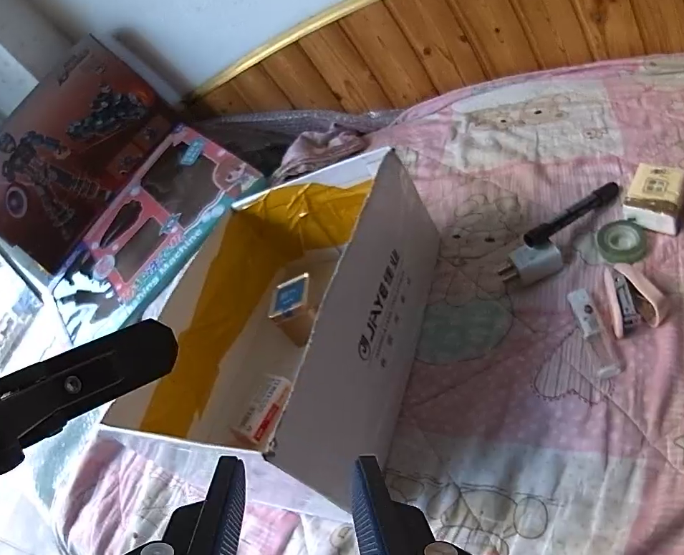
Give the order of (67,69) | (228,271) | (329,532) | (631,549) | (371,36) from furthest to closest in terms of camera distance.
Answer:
(67,69) > (371,36) > (228,271) > (329,532) > (631,549)

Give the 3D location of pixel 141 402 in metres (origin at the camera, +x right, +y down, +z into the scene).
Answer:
(-0.193, 0.116, 0.381)

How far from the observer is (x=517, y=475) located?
0.254 metres

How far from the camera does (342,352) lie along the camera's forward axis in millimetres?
283

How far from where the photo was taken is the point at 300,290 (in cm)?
44.5

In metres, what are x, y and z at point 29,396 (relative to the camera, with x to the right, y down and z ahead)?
(-0.074, 0.026, 0.083)

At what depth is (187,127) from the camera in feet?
2.712

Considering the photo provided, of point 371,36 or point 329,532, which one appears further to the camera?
point 371,36

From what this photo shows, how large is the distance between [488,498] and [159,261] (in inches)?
24.76

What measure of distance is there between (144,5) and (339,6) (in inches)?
16.01

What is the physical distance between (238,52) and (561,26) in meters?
0.574

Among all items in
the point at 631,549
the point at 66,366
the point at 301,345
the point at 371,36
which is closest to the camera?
the point at 66,366

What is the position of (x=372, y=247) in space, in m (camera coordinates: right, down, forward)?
(0.024, -0.024, 0.338)

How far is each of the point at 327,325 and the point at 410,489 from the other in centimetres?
13.4

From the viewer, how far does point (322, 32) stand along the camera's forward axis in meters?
0.682

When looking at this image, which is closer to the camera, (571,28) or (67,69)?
(571,28)

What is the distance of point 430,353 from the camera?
14.62 inches

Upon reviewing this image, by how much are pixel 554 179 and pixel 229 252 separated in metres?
0.382

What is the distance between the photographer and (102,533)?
40.2 centimetres

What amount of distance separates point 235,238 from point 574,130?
1.474ft

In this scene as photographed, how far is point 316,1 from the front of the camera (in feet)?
2.113

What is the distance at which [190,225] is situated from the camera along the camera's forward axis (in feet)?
2.345

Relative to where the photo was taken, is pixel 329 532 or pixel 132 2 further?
pixel 132 2
